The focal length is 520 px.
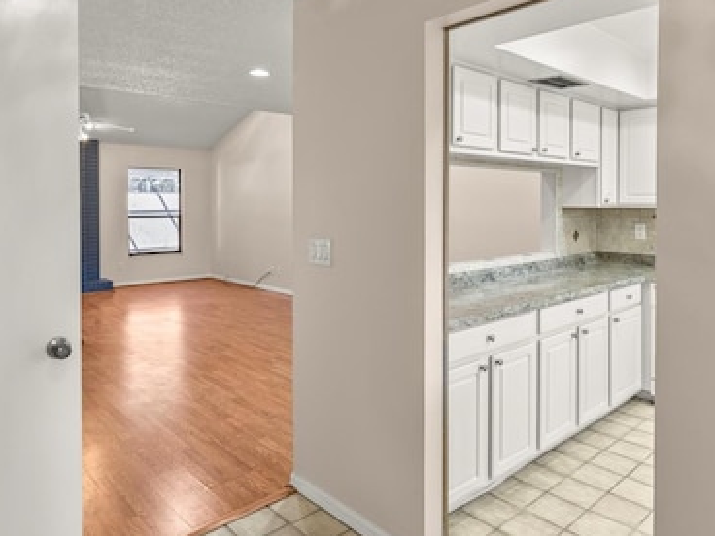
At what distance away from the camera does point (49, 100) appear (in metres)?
1.51

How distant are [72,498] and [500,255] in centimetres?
263

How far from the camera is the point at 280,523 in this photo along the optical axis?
7.78ft

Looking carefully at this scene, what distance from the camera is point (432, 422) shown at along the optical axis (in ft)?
6.53

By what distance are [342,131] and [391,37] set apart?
44 cm

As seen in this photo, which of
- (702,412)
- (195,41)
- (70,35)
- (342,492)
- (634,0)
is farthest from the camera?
(195,41)

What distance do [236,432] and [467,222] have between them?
6.22 ft

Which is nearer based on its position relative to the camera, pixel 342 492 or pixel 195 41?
pixel 342 492

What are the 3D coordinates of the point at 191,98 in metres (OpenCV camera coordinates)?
(-1.59, -1.66, 5.01)

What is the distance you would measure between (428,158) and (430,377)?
799 millimetres

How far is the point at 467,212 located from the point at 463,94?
0.90 metres

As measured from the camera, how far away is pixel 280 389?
4.05m

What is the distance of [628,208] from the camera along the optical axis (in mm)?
3898

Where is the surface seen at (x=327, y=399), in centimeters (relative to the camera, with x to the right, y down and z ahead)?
(-12, 56, 238)

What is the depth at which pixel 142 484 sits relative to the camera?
2756 millimetres

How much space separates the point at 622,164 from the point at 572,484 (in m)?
2.30

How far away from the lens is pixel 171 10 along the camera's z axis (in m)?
2.63

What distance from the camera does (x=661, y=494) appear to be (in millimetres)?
1348

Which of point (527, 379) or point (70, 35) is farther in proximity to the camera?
point (527, 379)

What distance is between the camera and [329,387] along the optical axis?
2367mm

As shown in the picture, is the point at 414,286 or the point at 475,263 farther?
the point at 475,263

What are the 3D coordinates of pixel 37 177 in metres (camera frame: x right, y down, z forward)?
(-0.89, -0.26, 1.52)

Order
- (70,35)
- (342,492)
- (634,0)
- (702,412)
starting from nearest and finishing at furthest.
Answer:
(702,412) → (70,35) → (634,0) → (342,492)
